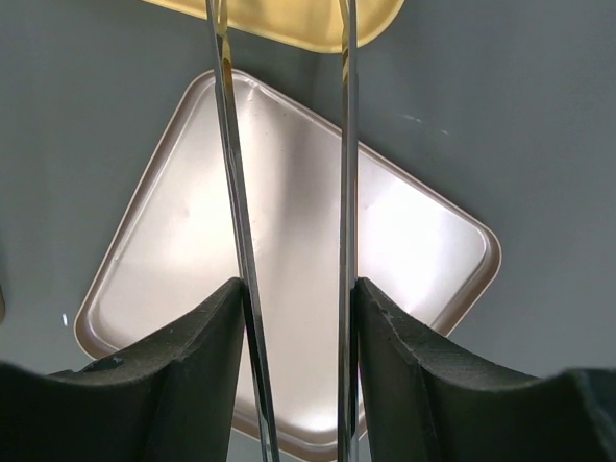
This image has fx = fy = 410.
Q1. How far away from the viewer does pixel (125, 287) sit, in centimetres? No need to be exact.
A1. 24

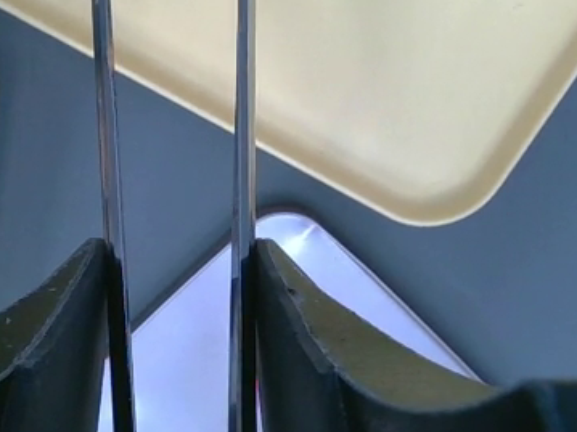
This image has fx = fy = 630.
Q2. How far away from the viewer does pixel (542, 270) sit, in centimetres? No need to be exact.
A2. 32

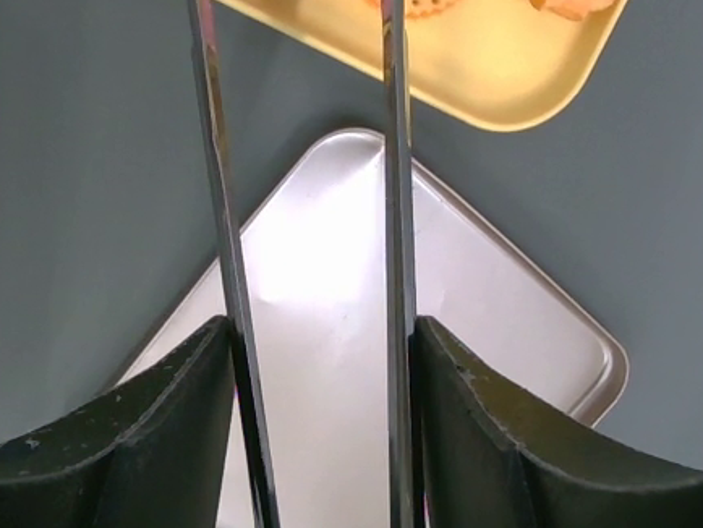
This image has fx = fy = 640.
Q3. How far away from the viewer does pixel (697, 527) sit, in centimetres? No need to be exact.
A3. 4

